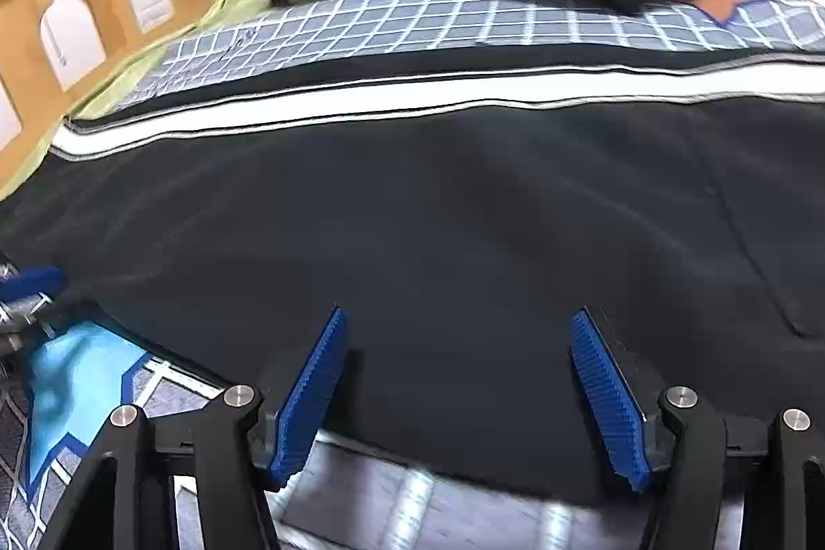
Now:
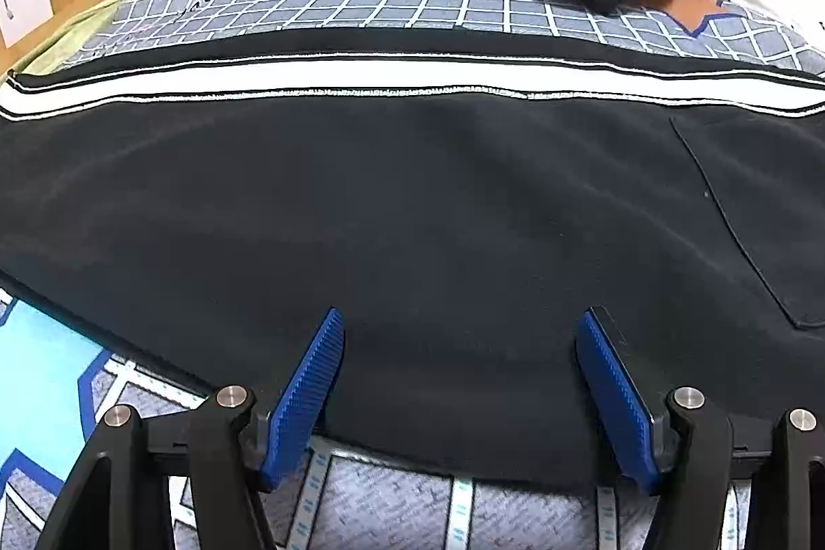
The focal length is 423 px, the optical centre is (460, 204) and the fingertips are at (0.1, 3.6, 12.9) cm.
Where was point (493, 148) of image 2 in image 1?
[498, 160]
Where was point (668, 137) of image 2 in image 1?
[678, 136]
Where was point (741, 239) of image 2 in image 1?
[746, 240]
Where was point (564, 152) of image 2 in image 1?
[567, 159]
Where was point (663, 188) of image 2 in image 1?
[666, 190]
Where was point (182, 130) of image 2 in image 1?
[221, 161]
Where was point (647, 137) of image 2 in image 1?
[655, 138]
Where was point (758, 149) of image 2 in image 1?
[777, 140]
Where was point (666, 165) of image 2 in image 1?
[672, 165]
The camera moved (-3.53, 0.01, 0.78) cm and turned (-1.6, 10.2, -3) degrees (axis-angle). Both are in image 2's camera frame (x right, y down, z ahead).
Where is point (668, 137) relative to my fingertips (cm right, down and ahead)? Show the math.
In image 1: (678, 136)
Lens distortion: large, but it mostly cancels out here
With the camera's turn undone = (678, 136) rotated by (1.6, -10.2, 3) degrees = (594, 138)
Shift in x = 594 - 668 = -74 px
Pixels from centre = 594 - 460 = 134 px
Depth = (focal length × move right - pixels from centre × move ahead) / shift = (423 × (-3.53) - 134 × 0.78) / (-74) = (-1493.19 - 104.52) / (-74) = -1597.71 / (-74) = 21.6 cm
Right of the camera ≈ 11.8 cm
Down from the camera ≈ -3.8 cm
Offset = (right, down, depth) - fingertips = (11.8, -3.8, 21.6) - (0.1, 3.6, 12.9) = (11.7, -7.4, 8.7) cm
Between the fingers? no
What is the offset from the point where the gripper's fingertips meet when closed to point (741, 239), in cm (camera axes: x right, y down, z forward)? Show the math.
In image 1: (746, 240)
Lens distortion: large, but it mostly cancels out here
With the camera's turn undone = (746, 240) rotated by (1.6, -10.2, 3) degrees = (645, 237)
Shift in x = 645 - 741 = -96 px
Pixels from centre = 645 - 460 = 185 px
Depth = (focal length × move right - pixels from centre × move ahead) / shift = (423 × (-3.53) - 185 × 0.78) / (-96) = (-1493.19 - 144.3) / (-96) = -1637.49 / (-96) = 17.1 cm
Right of the camera ≈ 13.6 cm
Down from the camera ≈ 1.7 cm
Offset = (right, down, depth) - fingertips = (13.6, 1.7, 17.1) - (0.1, 3.6, 12.9) = (13.5, -1.9, 4.2) cm
Between the fingers? no
